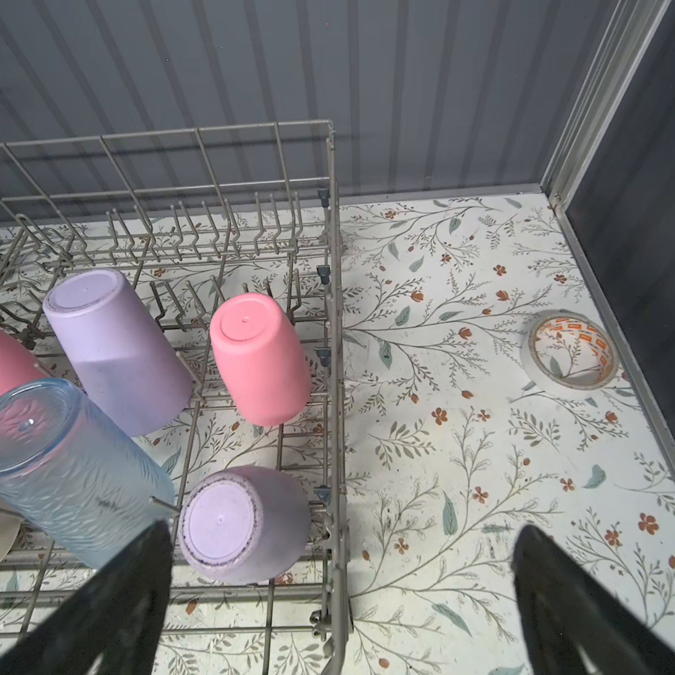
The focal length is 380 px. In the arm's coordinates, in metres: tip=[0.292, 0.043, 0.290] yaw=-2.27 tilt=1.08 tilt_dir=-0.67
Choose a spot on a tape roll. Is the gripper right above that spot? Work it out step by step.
Tape roll: at (571, 351)
Spot straight below the gripper: (358, 593)
Offset right in the picture ~ 0.249 m
Offset up in the picture ~ 0.213 m
Picture right, in the arm's axes = (cos(yaw), sin(yaw)) = (cos(-2.27), sin(-2.27)) = (-0.644, -0.765)
Picture up, in the arm's axes = (-sin(yaw), cos(yaw)) = (0.765, -0.644)
Move = offset right * picture right + offset up * picture up = 0.249 * (-0.644, -0.765) + 0.213 * (0.765, -0.644) = (0.003, -0.328) m
New position = tip + move = (0.292, 0.043) + (0.003, -0.328) = (0.295, -0.285) m
Distance to move = sqrt(0.003**2 + (-0.328)**2) = 0.328 m
Lined up (within 0.02 m)? 0.328 >= 0.02, so no
